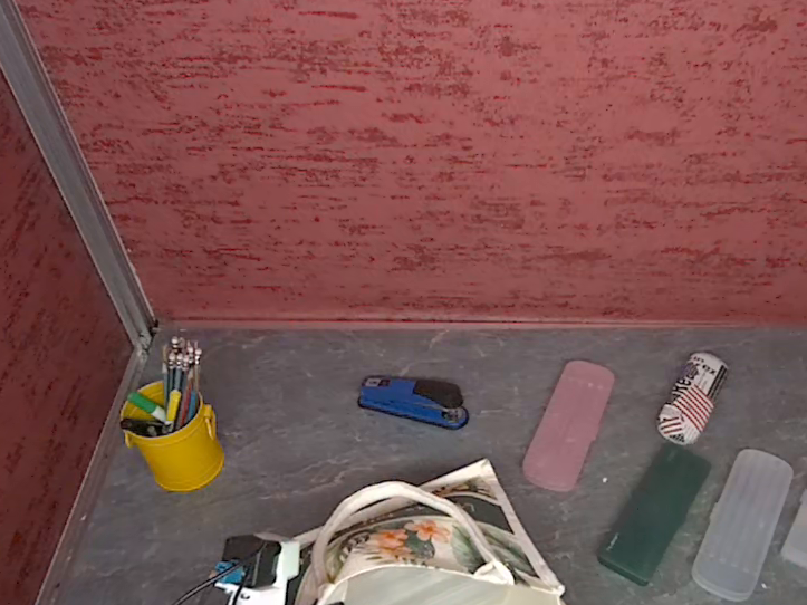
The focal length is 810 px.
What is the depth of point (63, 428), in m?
1.065
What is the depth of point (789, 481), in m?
1.050
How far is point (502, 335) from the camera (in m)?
1.231
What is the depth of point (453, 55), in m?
0.925
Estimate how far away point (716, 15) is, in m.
0.889
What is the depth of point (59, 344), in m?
1.050
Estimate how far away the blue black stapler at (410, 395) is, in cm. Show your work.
Physical size: about 15.8 cm
Edges: (355, 385), (465, 405)
Size in the image = sqrt((465 - 355)^2 + (405 - 385)^2) = 112 px
Depth = focal length * physical size / size in the image = 810 * 15.8 / 112 = 114.3 cm
